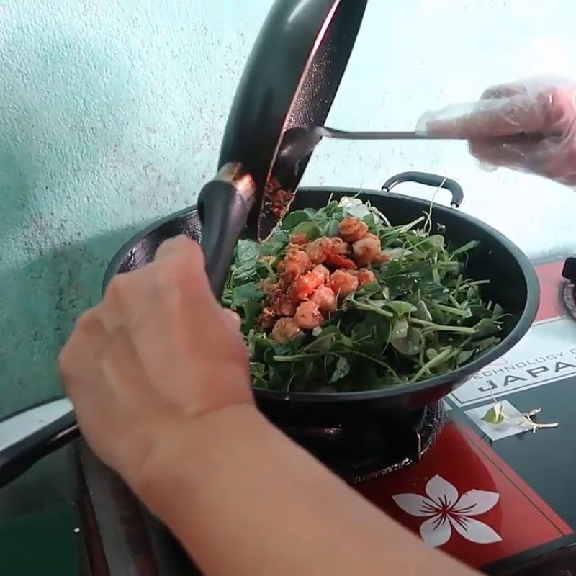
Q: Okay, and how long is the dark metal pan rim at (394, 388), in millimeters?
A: I'd put the dark metal pan rim at (394, 388) at 303mm.
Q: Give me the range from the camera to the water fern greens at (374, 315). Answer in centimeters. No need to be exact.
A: 85cm, roughly.
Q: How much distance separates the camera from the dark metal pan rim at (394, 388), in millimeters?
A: About 722mm from the camera.
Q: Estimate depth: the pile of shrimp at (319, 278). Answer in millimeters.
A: The depth is 863mm.
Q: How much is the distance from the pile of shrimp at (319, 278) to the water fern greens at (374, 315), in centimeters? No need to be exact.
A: About 5cm.
